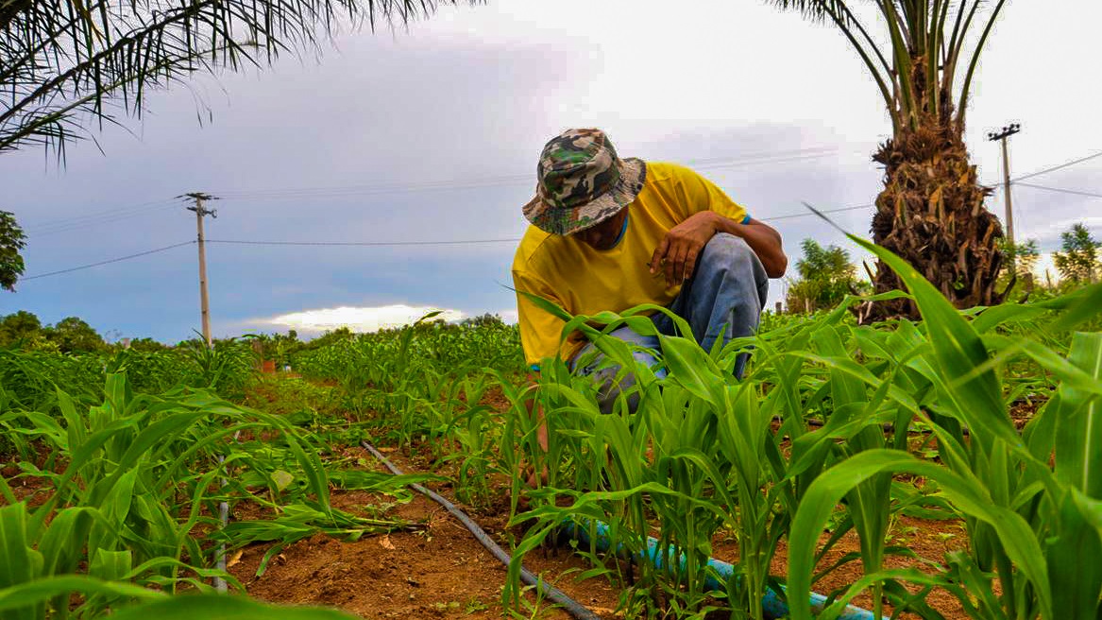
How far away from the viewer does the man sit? about 8.1 feet
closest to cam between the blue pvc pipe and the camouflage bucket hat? the blue pvc pipe
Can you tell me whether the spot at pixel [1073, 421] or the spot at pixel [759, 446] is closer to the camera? the spot at pixel [1073, 421]
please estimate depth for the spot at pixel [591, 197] about 7.2 feet
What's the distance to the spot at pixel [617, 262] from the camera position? about 8.0 feet
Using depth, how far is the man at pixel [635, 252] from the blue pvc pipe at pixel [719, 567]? about 3.9 feet
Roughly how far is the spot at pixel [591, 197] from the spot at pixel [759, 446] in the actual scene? about 3.7 feet
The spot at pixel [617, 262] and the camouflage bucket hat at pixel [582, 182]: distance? about 1.1 feet
